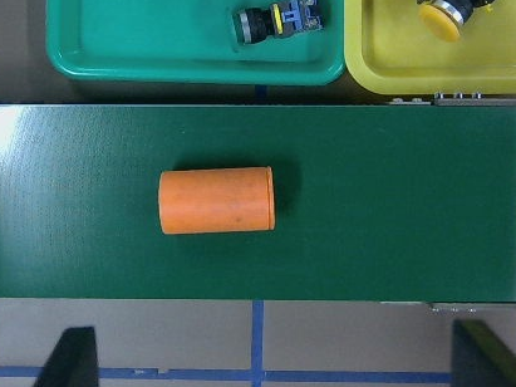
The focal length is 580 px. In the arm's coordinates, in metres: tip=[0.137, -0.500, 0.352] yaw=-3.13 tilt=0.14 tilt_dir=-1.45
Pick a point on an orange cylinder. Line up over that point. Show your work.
Orange cylinder: pixel (231, 200)
Spot straight below the gripper: (251, 215)
Offset right in the image: about -0.014 m
Offset up in the image: about 0.011 m
Image right, in the arm's axes = (cos(yaw), sin(yaw)) = (cos(-3.13), sin(-3.13)) = (-1.000, -0.012)
Image up, in the arm's axes = (-sin(yaw), cos(yaw)) = (0.012, -1.000)
Move = offset right * image right + offset up * image up = -0.014 * (-1.000, -0.012) + 0.011 * (0.012, -1.000) = (0.014, -0.011) m
Goal = tip + move = (0.137, -0.500) + (0.014, -0.011) = (0.151, -0.511) m
Length of the move = sqrt(0.014^2 + (-0.011)^2) = 0.018 m
Lined up before the move (within 0.02 m)? 0.018 < 0.02, so yes
